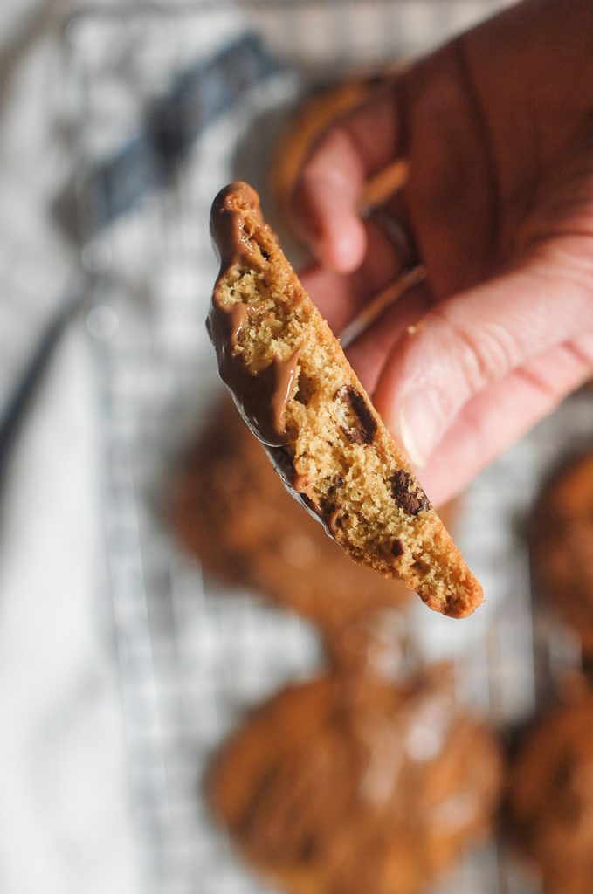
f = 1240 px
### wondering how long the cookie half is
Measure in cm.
7.3

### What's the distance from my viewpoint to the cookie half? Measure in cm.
18.9

